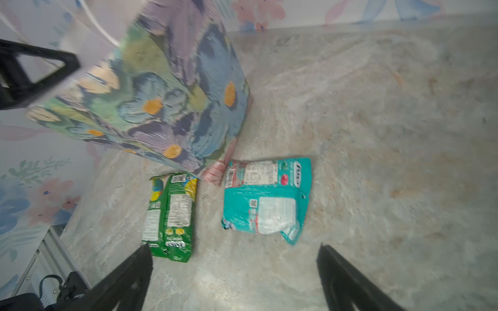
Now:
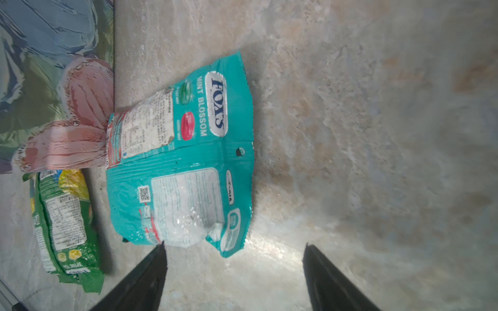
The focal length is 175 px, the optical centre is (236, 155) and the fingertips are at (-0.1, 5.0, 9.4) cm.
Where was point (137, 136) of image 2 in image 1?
[255, 177]
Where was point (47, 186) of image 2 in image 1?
[176, 187]
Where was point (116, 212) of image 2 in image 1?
[232, 209]
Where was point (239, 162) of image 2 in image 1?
[302, 201]
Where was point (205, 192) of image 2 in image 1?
[289, 208]
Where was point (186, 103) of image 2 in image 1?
[284, 170]
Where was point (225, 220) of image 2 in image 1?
[295, 223]
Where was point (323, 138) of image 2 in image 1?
[340, 201]
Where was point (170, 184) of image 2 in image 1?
[271, 201]
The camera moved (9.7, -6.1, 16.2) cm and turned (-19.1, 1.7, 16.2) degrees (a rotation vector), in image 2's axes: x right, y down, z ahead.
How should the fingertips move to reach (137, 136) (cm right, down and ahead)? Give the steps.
In image 1: (255, 177)
Lens distortion: small
Corrected for the turn = (255, 177) rotated by (19.1, -1.7, -16.2) degrees = (247, 113)
Parallax in x = 247 - 137 = 110 px
Pixels from centre = 247 - 236 = 11 px
Depth = (focal length × move right - pixels from centre × move ahead) / parallax = (175 × 9.7 - 11 × 16.2) / 110 = (1697.5 - 178.2) / 110 = 1519.3 / 110 = 13.8 cm
Right of the camera = (x - centre x) × depth / focal length = (137 - 236) × 13.8 / 175 = -7.8 cm
Down from the camera = (y - centre y) × depth / focal length = (136 - 155) × 13.8 / 175 = -1.5 cm
Offset = (right, down, depth) - fingertips = (-7.8, -1.5, 13.8) - (-0.1, 5.0, 9.4) = (-7.7, -6.5, 4.4) cm
If I closed now, would that point be between the fingertips? no
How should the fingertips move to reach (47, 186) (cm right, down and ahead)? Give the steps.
In image 1: (176, 187)
Lens distortion: small
Corrected for the turn = (176, 187) rotated by (19.1, -1.7, -16.2) degrees = (175, 145)
Parallax in x = 175 - 47 = 128 px
Pixels from centre = 175 - 236 = -61 px
Depth = (focal length × move right - pixels from centre × move ahead) / parallax = (175 × 9.7 - (-61) × 16.2) / 128 = (1697.5 - (-988.2)) / 128 = 2685.7 / 128 = 21.0 cm
Right of the camera ≈ -22.7 cm
Down from the camera ≈ 3.5 cm
Offset = (right, down, depth) - fingertips = (-22.7, 3.5, 21.0) - (-0.1, 5.0, 9.4) = (-22.6, -1.5, 11.6) cm
If I closed now, would that point be between the fingertips? no
